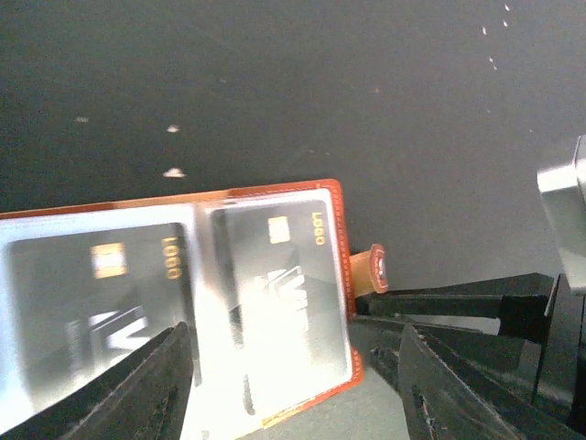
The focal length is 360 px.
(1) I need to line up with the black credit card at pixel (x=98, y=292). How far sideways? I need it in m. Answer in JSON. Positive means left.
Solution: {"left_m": 0.065}
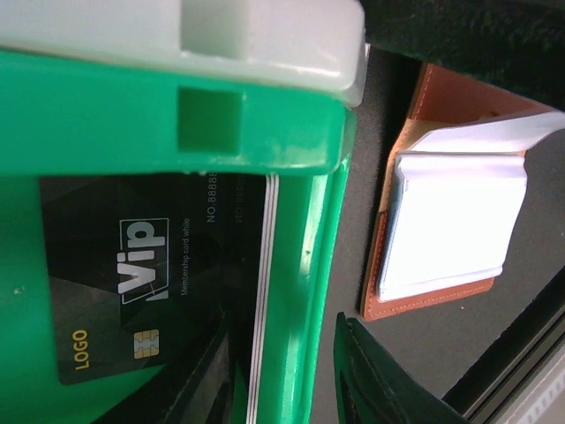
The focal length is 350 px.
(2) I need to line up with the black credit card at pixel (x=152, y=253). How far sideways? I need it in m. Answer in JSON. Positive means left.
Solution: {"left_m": 0.042}
